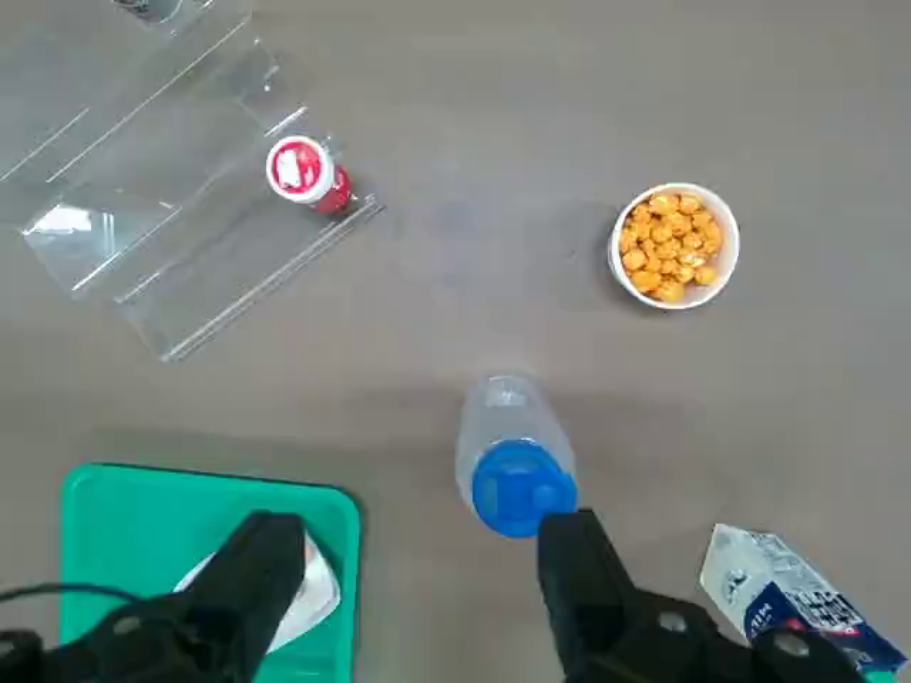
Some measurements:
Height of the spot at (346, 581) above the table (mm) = 26
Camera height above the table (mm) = 591
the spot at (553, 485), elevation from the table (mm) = 249
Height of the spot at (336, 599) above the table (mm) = 35
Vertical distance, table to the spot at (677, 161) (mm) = 0
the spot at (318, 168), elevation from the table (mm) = 111
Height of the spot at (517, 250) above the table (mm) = 0
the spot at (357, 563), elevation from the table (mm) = 26
